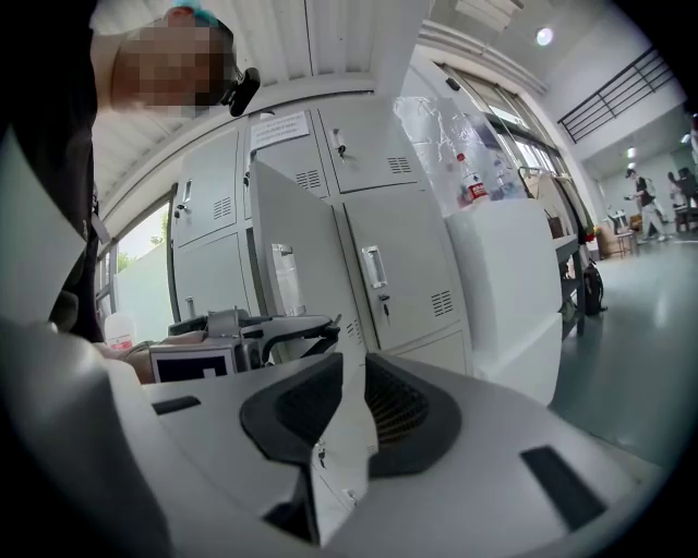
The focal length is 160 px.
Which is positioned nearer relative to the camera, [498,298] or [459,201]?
[498,298]

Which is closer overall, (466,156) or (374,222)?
(374,222)

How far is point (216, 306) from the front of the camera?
0.401 meters

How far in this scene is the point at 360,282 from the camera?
1.393 feet

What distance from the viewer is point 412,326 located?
0.419 meters

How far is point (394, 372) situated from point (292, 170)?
1.832ft

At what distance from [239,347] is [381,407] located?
0.111 meters

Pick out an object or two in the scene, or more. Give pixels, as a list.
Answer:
- person (646, 195)
- open door (289, 250)

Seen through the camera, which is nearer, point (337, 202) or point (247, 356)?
point (247, 356)

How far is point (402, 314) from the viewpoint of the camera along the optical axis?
0.419 m

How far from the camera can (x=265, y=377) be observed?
66mm

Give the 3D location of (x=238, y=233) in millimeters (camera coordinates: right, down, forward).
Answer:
(-330, -123, 419)

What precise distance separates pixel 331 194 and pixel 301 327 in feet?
1.283

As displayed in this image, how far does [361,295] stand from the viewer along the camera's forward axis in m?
0.422

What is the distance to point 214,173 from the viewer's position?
0.429 meters

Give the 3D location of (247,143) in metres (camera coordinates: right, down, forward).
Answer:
(-0.379, -0.483, 0.442)

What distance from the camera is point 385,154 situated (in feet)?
1.494

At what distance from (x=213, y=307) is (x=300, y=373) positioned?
0.506 metres
